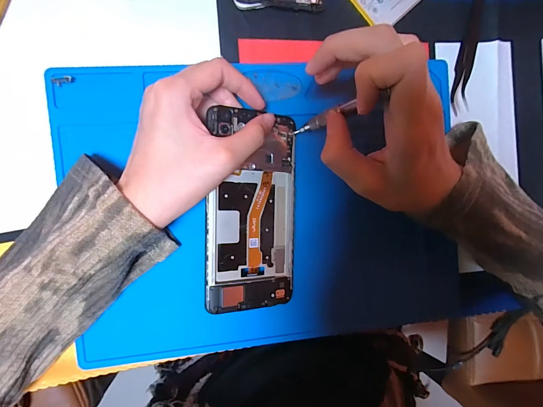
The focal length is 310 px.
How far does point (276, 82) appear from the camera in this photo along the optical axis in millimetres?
255

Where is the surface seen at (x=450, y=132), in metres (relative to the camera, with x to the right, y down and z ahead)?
(0.157, -0.061, 0.268)

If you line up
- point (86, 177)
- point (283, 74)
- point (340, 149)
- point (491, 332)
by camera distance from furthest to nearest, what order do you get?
point (491, 332) → point (283, 74) → point (86, 177) → point (340, 149)

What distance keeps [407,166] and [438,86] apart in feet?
0.484

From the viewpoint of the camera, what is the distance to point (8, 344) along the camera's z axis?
0.195 metres

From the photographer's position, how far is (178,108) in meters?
0.192

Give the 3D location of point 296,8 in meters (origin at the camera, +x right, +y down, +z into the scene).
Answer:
(0.021, -0.154, 0.251)

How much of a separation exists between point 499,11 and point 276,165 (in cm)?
24.4

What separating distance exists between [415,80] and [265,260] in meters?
0.162

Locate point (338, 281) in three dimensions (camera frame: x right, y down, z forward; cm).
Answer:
(6.0, 7.0, 27.2)

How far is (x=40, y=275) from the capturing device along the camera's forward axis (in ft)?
0.622

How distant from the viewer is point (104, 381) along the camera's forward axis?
644mm

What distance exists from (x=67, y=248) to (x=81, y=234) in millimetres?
12

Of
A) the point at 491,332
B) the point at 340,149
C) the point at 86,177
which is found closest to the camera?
the point at 340,149

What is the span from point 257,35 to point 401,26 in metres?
0.124

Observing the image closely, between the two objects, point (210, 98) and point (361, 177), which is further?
point (210, 98)

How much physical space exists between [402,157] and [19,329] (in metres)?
0.249

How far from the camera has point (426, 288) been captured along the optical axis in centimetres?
27.1

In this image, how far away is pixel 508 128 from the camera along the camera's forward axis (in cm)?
27.6

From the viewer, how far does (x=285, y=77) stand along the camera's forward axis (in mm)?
255

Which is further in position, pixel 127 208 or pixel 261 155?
pixel 261 155

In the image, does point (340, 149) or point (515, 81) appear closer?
point (340, 149)

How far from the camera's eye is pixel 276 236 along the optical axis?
0.249 meters
